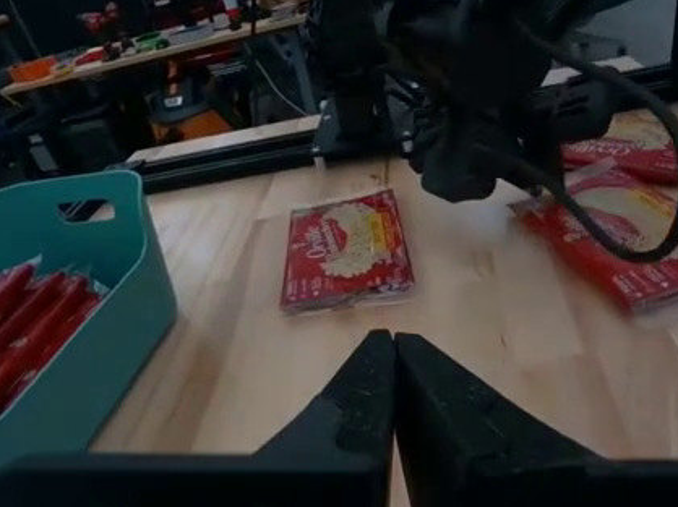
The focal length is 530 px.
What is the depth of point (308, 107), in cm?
311.0
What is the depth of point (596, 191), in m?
0.429
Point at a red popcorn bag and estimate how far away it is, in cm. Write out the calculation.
Pixel: (346, 268)
Edge pixels: (285, 267), (404, 241)
Span in the image = sqrt((404 - 285)**2 + (267 - 241)**2) = 122 px
Actual span ~ 10.2 cm
Distance = focal length * actual span / span in the image = 530 * 10.2 / 122 = 44.3 cm
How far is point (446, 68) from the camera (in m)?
0.307
